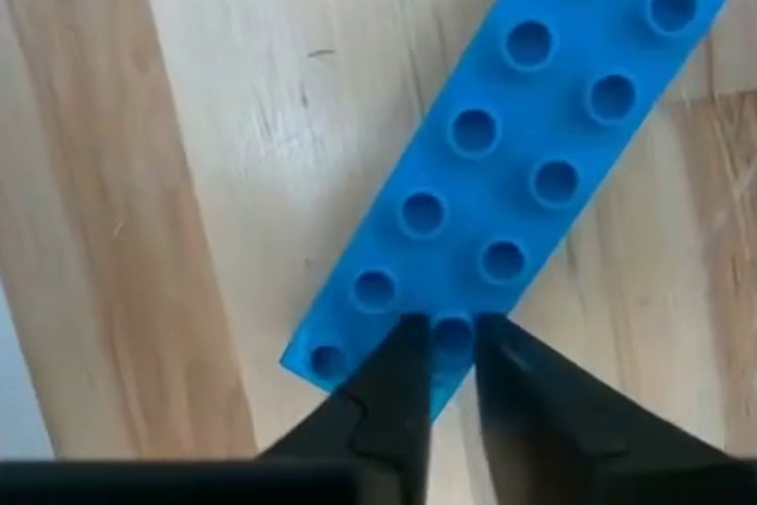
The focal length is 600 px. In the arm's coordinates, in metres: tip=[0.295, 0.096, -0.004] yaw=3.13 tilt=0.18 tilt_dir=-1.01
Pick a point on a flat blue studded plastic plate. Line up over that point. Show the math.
Flat blue studded plastic plate: at (508, 197)
Spot straight below the gripper: (460, 326)
Error right in the picture ≈ 0.008 m
Error up in the picture ≈ 0.027 m
Picture right, in the arm's axes = (cos(yaw), sin(yaw)) = (cos(3.13), sin(3.13)) = (-1.000, 0.012)
Picture up, in the arm's axes = (-sin(yaw), cos(yaw)) = (-0.012, -1.000)
Move = error right · picture right + error up · picture up = 0.008 · (-1.000, 0.012) + 0.027 · (-0.012, -1.000) = (-0.008, -0.027) m
Target = tip + move = (0.295, 0.096) + (-0.008, -0.027) = (0.287, 0.069) m
Length of the move = √((-0.008)² + (-0.027)²) = 0.028 m
Lined up before moving (within 0.02 m)? 0.028 ≥ 0.02, so no
